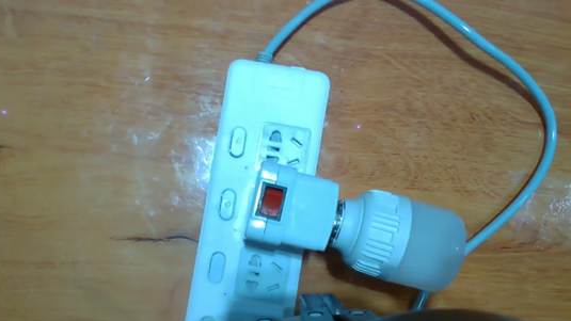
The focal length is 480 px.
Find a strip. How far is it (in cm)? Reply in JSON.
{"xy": [255, 117], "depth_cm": 32.2}
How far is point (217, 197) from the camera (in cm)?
31.9
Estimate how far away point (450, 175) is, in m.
0.353
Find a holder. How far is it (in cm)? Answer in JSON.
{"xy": [288, 211], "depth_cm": 25.5}
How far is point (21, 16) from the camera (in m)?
0.358
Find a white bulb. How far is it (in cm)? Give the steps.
Pixel: (412, 242)
Endpoints: (340, 223), (463, 257)
Apparent span = √((463 − 340)² + (257 − 223)²) = 128 px
Real span ≈ 6.9 cm
Distance from the camera = focal length × real span ÷ apparent span = 480 × 6.9 ÷ 128 = 25.9 cm
